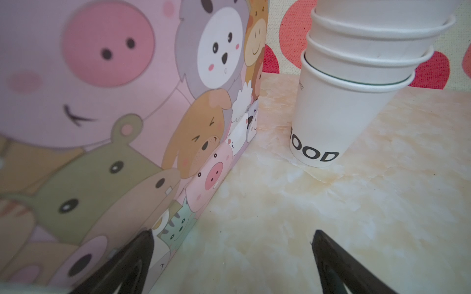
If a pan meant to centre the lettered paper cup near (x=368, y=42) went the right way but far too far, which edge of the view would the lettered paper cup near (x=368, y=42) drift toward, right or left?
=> Left
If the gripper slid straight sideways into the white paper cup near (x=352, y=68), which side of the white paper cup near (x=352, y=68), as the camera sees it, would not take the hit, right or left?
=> Right
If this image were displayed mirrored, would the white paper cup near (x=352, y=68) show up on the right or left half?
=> Left
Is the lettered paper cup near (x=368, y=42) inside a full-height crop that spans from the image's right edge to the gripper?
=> Yes
